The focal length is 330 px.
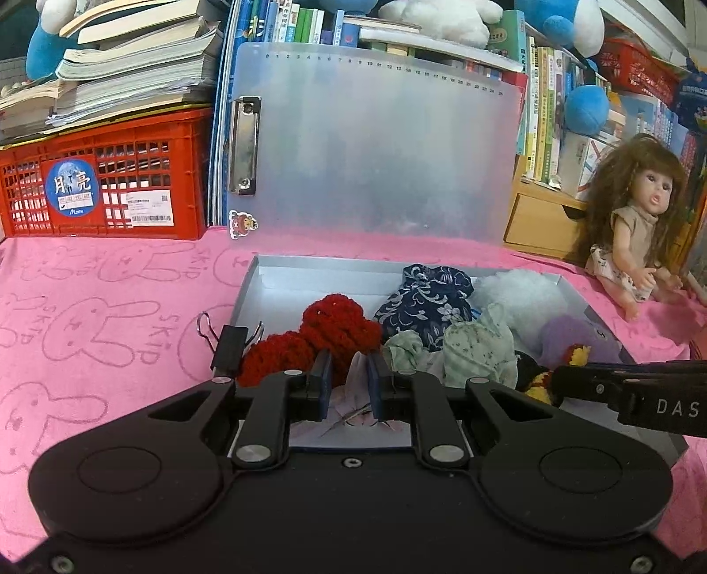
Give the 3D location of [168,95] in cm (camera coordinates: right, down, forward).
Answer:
(-17.1, -17.1, 23.7)

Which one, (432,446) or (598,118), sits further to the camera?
(598,118)

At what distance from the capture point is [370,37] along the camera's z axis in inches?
11.34

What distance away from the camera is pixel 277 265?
25.7cm

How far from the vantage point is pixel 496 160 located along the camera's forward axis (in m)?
0.34

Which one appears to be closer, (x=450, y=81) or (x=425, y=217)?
(x=450, y=81)

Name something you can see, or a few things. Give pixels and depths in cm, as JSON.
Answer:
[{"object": "shallow grey box", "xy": [265, 283], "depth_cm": 25.7}, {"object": "red lattice crate", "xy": [106, 186], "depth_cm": 29.2}, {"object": "black binder clip", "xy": [230, 349], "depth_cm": 16.5}, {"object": "frosted clipboard", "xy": [376, 146], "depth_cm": 32.7}]

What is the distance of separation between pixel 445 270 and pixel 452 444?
0.21 meters

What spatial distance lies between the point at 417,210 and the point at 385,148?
80mm

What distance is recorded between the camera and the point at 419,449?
61 mm

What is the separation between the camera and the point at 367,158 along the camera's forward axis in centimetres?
33.1

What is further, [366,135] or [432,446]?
[366,135]

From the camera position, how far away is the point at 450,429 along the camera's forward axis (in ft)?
0.22

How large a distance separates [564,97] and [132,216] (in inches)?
23.64

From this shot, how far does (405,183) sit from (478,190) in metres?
0.09

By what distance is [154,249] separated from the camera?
12.06 inches

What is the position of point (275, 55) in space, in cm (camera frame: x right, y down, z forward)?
(-7.5, -21.7, 26.2)

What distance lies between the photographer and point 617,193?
12.71 inches
